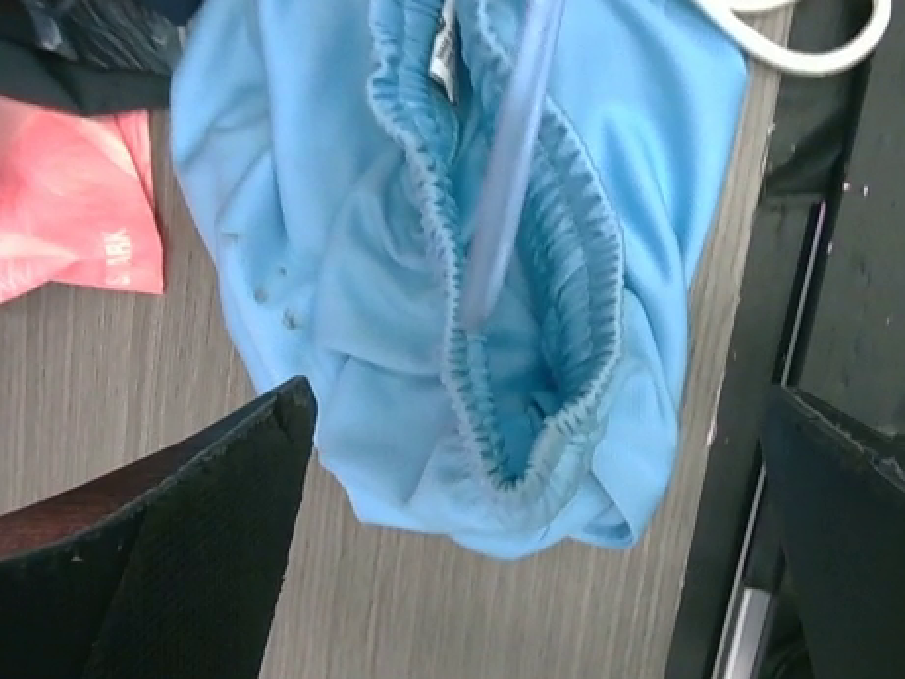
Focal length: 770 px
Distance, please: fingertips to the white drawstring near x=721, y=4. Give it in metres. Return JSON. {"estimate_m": 0.173}
